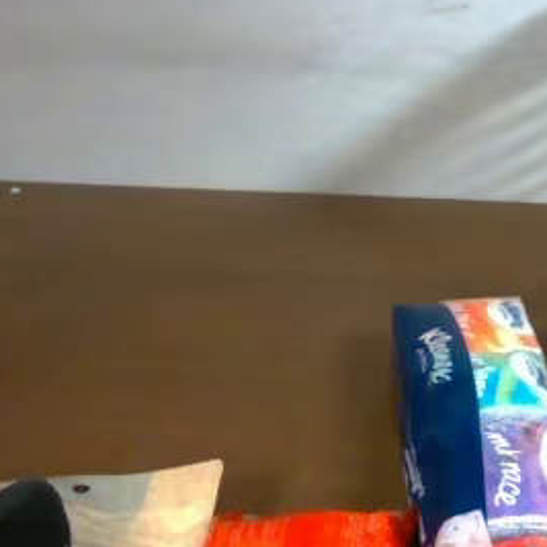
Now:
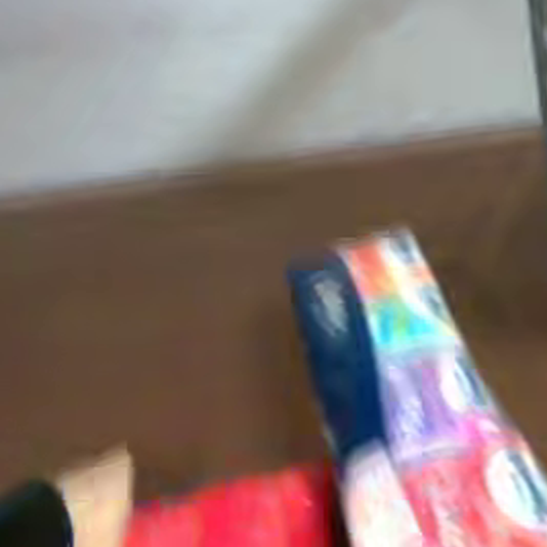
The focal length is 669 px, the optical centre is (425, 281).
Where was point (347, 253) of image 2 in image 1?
[455, 304]
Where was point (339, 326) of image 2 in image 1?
[443, 378]
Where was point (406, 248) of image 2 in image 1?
[514, 313]
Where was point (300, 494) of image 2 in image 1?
[382, 536]
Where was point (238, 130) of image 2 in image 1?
[355, 165]
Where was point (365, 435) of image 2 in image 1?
[462, 492]
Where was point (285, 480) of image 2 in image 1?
[369, 519]
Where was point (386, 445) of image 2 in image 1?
[482, 507]
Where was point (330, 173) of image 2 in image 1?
[436, 221]
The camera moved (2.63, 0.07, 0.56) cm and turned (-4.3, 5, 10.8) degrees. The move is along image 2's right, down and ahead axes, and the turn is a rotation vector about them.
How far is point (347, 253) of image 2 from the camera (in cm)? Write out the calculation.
Match in image 1: (455, 304)
Lens distortion: small
Corrected for the turn = (455, 304) rotated by (4.3, -5, -10.8) degrees = (396, 253)
Parallax in x = 396 - 347 = 49 px
Pixels from centre = 396 - 425 = -29 px
Depth = (focal length × move right - pixels from centre × move ahead) / parallax = (669 × 2.63 - (-29) × 0.56) / 49 = (1759.47 - (-16.24)) / 49 = 1775.71 / 49 = 36.2 cm
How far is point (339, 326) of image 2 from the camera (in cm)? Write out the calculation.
Match in image 1: (443, 378)
Lens distortion: small
Corrected for the turn = (443, 378) rotated by (4.3, -5, -10.8) degrees = (398, 328)
Parallax in x = 398 - 339 = 59 px
Pixels from centre = 398 - 425 = -27 px
Depth = (focal length × move right - pixels from centre × move ahead) / parallax = (669 × 2.63 - (-27) × 0.56) / 59 = (1759.47 - (-15.12)) / 59 = 1774.59 / 59 = 30.1 cm
